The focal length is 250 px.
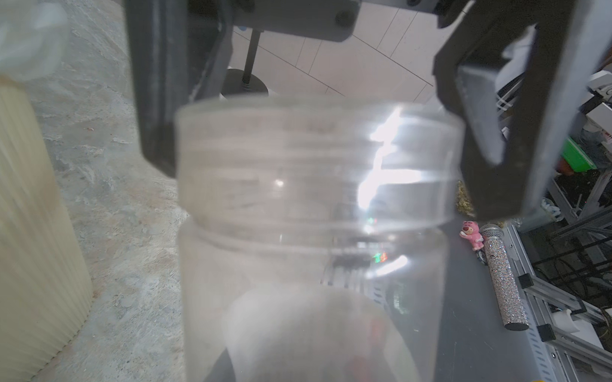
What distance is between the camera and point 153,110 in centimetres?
6.3

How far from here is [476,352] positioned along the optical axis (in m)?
0.413

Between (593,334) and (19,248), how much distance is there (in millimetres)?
989

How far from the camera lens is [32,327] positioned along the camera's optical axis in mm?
180

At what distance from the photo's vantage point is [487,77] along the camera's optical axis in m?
0.090

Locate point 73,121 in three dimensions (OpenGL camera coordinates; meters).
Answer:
(-0.334, 0.094, -0.371)

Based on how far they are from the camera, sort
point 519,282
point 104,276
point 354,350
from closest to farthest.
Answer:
point 354,350 < point 104,276 < point 519,282

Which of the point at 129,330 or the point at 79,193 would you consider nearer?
the point at 129,330

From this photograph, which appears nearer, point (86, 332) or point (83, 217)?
point (86, 332)

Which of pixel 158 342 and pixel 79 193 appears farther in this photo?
pixel 79 193

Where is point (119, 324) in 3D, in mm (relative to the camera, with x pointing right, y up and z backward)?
(-195, -130, -255)

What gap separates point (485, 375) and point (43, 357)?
575mm

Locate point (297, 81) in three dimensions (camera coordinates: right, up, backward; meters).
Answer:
(-0.024, 0.273, -0.689)

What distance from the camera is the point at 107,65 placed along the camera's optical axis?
457 mm

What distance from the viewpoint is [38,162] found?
13.7 cm

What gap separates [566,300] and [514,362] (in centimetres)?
27.4

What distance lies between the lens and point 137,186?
0.351m

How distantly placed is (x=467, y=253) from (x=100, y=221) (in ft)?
2.249

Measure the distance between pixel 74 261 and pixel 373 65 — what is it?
0.648 m

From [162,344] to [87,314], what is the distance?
7.8 centimetres

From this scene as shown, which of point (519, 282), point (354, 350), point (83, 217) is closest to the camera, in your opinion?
point (354, 350)

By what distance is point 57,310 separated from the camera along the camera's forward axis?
0.199m

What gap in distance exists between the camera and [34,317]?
0.177 meters
